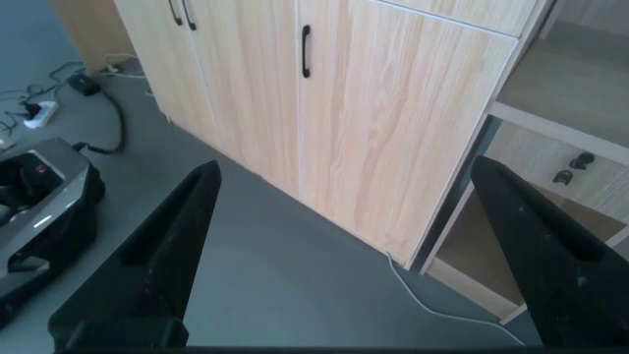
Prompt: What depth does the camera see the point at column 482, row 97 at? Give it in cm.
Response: Approximately 59 cm.

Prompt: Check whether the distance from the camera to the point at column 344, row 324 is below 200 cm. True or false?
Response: True.

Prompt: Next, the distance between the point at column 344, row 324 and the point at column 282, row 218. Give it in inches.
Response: Approximately 17 in.

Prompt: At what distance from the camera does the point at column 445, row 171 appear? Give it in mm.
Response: Approximately 731 mm.

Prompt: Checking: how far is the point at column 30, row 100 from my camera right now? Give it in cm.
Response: Approximately 156 cm.

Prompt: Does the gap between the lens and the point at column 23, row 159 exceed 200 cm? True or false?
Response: False.

